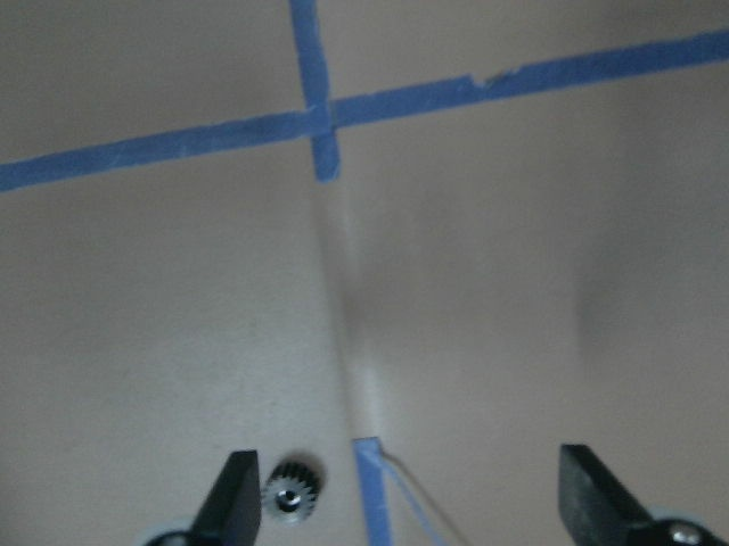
**Question:** From this photo, how wide is the gear?
**Answer:** 2.1 centimetres

**Question:** What is the depth value of the gear?
**Answer:** 21.5 centimetres

